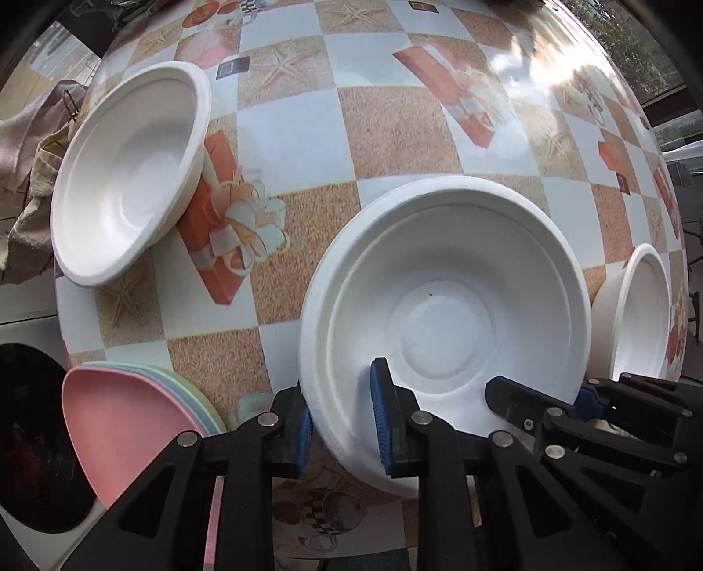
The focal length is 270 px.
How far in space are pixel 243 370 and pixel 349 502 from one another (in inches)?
4.19

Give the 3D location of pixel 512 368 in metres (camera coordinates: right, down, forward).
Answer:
(0.091, 0.038, 0.124)

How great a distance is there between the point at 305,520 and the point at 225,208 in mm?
199

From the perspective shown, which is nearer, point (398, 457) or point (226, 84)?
point (398, 457)

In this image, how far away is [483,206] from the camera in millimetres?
99

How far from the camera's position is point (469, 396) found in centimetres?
12.7

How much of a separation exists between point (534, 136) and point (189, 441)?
0.803ft

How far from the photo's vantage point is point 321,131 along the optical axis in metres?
0.125

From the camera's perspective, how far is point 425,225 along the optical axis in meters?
0.107

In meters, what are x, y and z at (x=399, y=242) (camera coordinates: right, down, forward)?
(0.023, -0.024, 0.110)

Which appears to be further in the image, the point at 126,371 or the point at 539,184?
the point at 539,184

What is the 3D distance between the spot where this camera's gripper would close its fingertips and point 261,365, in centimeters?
4.3

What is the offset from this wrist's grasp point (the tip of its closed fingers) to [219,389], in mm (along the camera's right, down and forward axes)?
(-69, 15, 2)

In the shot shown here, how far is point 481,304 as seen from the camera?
12.8 cm

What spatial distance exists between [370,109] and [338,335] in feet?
0.408

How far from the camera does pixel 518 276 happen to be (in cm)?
11.5

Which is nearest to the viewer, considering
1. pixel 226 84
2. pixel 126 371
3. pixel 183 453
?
pixel 183 453

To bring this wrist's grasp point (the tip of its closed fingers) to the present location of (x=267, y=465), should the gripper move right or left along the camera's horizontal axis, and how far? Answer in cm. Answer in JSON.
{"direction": "left", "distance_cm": 2.2}

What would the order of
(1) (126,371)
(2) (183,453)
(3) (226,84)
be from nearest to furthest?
(2) (183,453) < (1) (126,371) < (3) (226,84)

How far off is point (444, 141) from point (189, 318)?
172 mm

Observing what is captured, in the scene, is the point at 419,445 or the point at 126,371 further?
the point at 126,371

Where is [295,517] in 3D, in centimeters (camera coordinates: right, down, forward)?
(-3.3, 14.5, 13.5)

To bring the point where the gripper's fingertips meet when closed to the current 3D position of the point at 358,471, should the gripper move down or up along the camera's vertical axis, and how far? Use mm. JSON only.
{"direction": "down", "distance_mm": 29}

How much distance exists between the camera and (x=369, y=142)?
12.6 centimetres

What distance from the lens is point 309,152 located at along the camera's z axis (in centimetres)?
12.6

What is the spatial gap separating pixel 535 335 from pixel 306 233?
0.430 feet

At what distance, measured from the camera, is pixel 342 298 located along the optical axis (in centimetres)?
10.5
